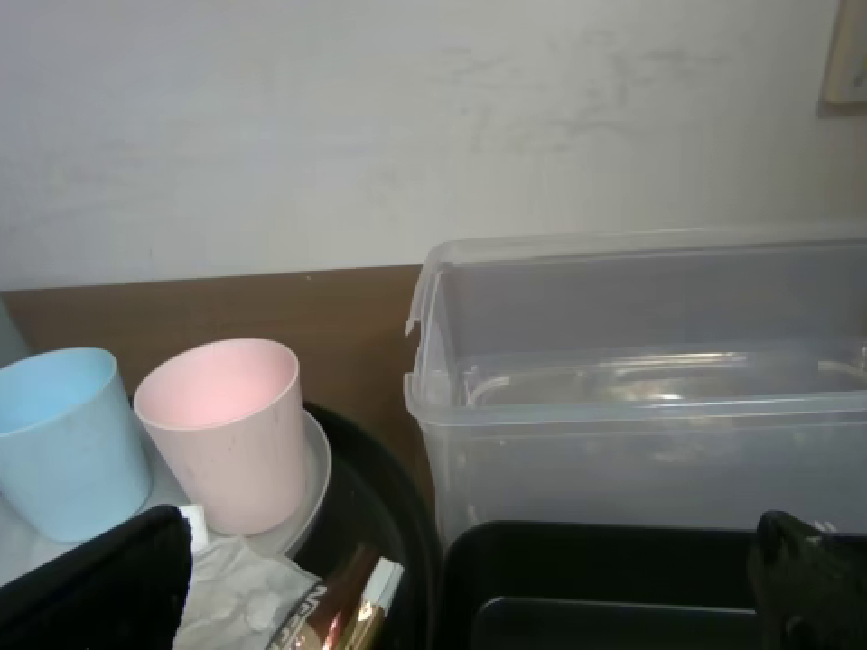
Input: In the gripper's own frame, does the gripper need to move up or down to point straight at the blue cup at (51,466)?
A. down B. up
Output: A. down
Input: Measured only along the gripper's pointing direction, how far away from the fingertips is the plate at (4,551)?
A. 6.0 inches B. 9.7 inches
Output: A. 6.0 inches
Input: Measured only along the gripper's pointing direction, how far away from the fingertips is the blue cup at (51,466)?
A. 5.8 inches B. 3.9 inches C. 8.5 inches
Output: A. 5.8 inches
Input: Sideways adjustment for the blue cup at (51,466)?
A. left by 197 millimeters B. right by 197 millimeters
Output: A. left by 197 millimeters
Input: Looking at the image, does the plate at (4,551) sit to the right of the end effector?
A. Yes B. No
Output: B. No
